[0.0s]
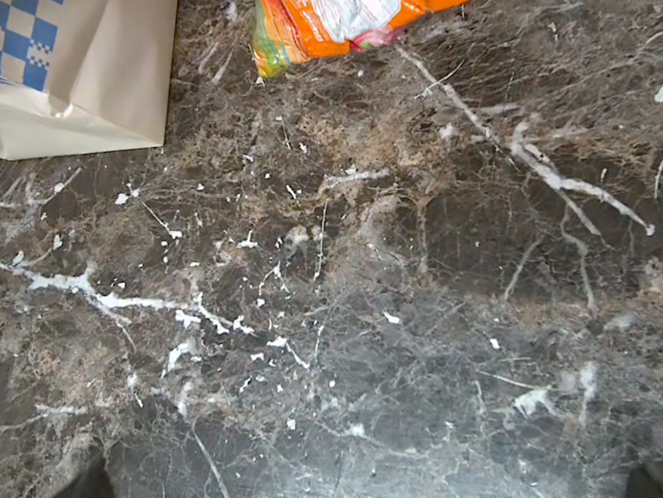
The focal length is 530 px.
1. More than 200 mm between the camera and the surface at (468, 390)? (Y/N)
Y
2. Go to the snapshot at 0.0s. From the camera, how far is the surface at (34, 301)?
412 mm
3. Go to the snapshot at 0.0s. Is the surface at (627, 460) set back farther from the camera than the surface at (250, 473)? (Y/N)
N
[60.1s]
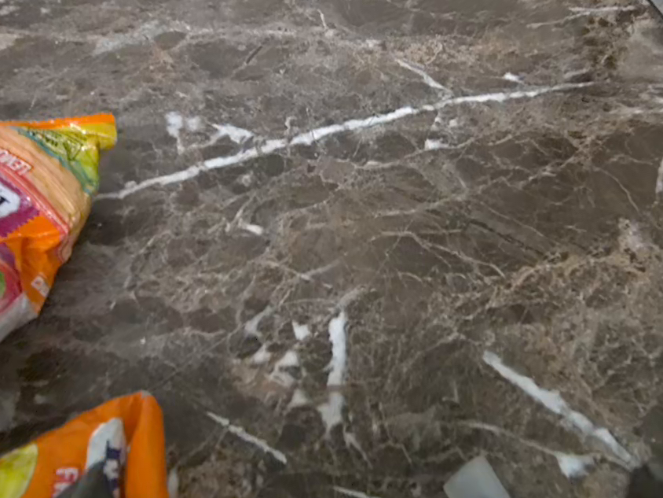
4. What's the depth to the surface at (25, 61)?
281 mm
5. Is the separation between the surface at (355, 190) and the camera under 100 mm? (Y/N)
N
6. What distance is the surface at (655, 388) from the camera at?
184 mm
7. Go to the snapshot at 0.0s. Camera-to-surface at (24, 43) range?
279 mm
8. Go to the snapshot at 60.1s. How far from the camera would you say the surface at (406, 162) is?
244 mm
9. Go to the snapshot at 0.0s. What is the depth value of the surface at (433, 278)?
291 mm
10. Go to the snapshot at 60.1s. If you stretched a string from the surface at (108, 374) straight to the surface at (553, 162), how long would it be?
205 mm
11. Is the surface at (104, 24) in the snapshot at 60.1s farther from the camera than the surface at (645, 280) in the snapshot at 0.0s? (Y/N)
Y
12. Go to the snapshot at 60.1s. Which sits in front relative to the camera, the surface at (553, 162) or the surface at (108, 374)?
The surface at (108, 374)
